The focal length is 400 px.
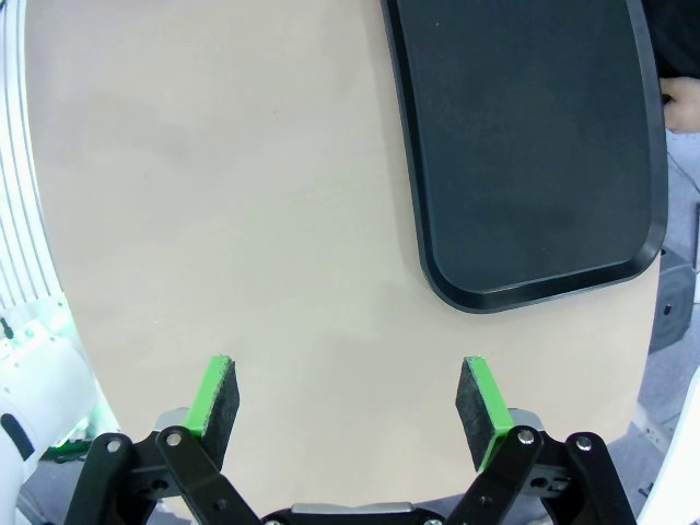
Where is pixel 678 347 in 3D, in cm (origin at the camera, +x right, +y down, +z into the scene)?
(160.9, 37.1, 144.0)

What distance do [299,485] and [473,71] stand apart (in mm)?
429

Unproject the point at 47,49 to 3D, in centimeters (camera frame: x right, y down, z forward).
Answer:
(-27.7, -20.2, 24.0)

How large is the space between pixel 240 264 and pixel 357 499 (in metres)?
0.291

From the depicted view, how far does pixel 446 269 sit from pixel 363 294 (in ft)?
0.234

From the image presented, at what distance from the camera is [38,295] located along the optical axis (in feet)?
1.430

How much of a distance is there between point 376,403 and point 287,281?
143 millimetres

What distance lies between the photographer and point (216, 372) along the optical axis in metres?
0.119

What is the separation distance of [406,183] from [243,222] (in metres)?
0.130

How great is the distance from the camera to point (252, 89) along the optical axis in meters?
0.271

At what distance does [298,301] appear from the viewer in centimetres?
32.1

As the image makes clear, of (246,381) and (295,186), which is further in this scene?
(246,381)

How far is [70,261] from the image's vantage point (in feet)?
0.981

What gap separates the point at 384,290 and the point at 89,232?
26.4 cm

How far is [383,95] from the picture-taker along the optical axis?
27.8cm

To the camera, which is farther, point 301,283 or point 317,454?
point 317,454

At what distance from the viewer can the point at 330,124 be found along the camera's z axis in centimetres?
28.2

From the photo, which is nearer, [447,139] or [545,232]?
[447,139]

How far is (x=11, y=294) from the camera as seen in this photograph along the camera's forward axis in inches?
17.13

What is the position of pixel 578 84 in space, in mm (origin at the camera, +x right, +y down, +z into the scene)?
(196, -162, 276)

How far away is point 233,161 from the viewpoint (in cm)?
28.6
